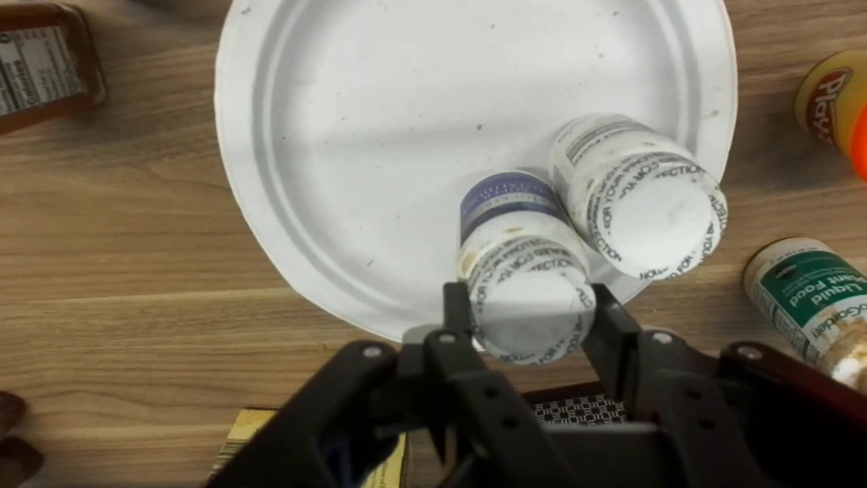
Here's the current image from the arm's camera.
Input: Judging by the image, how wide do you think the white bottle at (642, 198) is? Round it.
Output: 4cm.
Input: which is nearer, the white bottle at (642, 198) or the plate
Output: The white bottle.
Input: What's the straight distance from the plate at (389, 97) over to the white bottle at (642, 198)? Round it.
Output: 13cm.
